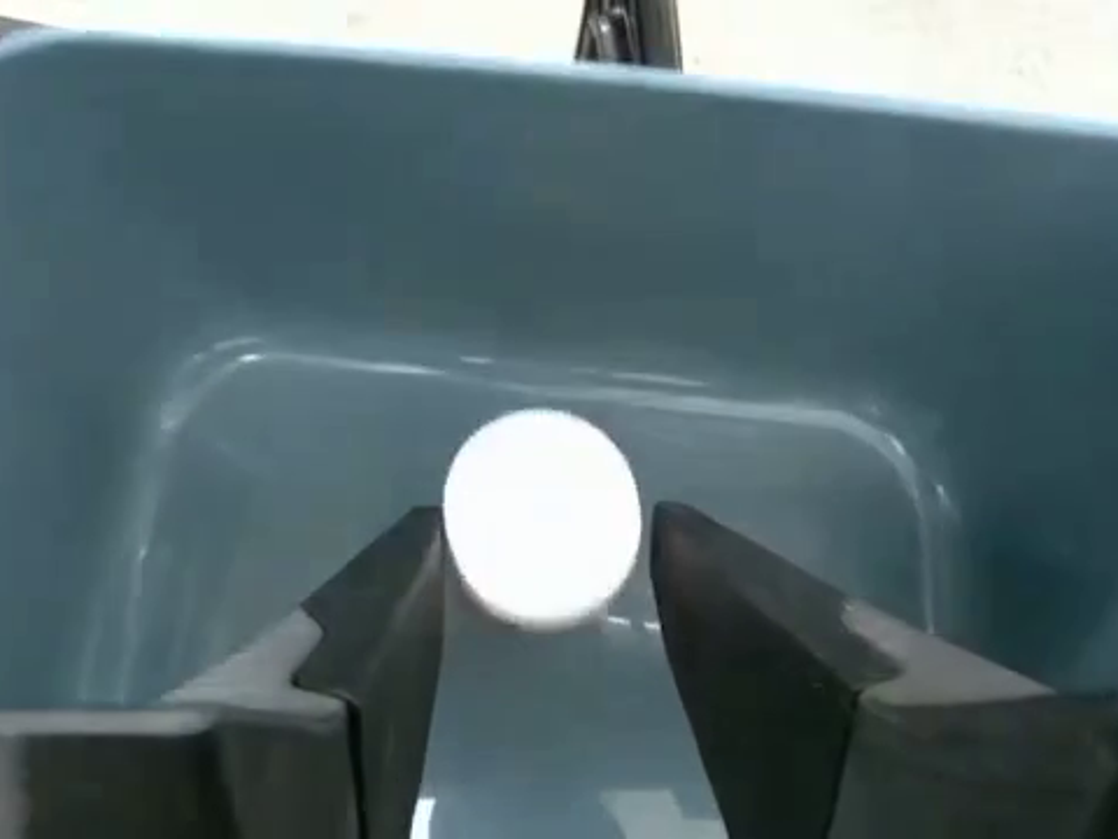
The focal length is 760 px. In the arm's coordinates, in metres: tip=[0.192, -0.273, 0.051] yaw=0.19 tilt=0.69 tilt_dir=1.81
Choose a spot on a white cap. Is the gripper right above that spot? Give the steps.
White cap: at (543, 518)
Where the gripper would land: (565, 544)
Gap right in the picture ≈ -0.003 m
Gap up in the picture ≈ 0.003 m
Picture right, in the arm's axes = (cos(yaw), sin(yaw)) = (cos(0.19), sin(0.19)) = (0.982, 0.189)
Picture up, in the arm's axes = (-sin(yaw), cos(yaw)) = (-0.189, 0.982)
Move = gap right × picture right + gap up × picture up = -0.003 × (0.982, 0.189) + 0.003 × (-0.189, 0.982) = (-0.004, 0.002) m
Target = tip + move = (0.192, -0.273) + (-0.004, 0.002) = (0.188, -0.271) m
Length of the move = √((-0.004)² + 0.002²) = 0.004 m
Lined up (within 0.02 m)? 0.004 < 0.02, so yes
